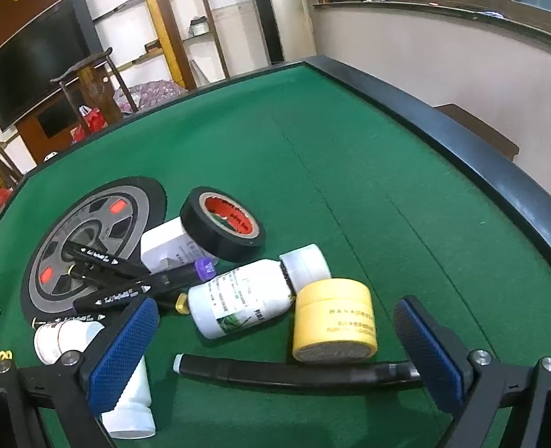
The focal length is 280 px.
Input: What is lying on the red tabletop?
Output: The tabletop is green, not red; bottles and pens are among the things on it.
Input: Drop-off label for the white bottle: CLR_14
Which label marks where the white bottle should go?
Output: CLR_14
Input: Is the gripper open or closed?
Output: The gripper is open.
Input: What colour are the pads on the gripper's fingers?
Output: Blue
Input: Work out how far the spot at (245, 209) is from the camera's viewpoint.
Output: About 21.4cm
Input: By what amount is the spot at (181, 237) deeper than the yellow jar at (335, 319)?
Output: About 6.3cm
